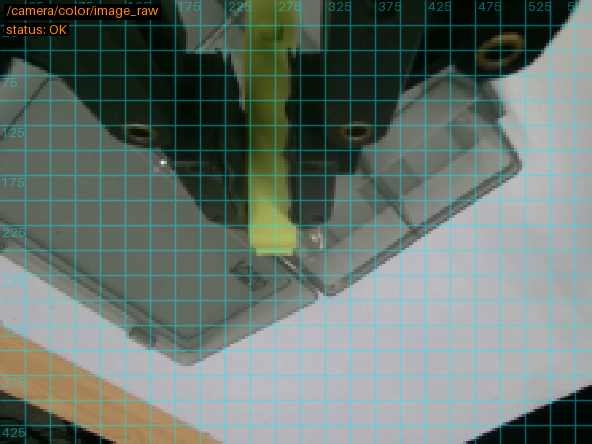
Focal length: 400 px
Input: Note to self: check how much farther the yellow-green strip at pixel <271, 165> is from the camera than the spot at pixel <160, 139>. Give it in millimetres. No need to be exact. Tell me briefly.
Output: 21 mm.
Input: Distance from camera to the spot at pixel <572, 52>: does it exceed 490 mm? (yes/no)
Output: no
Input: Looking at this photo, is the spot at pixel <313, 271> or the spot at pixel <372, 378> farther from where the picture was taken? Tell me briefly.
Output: Looks like the spot at pixel <372, 378>.
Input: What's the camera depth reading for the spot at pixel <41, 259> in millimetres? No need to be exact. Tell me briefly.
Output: Around 256 mm.
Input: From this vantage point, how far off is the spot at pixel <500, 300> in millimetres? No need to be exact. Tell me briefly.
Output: Estimated at 308 mm.
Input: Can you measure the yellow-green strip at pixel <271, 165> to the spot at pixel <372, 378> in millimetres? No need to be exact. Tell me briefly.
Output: About 309 mm apart.
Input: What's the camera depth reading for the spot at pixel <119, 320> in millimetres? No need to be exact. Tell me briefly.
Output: Around 285 mm.
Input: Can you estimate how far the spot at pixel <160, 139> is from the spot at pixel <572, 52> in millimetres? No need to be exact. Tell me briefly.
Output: Estimated: 240 mm.
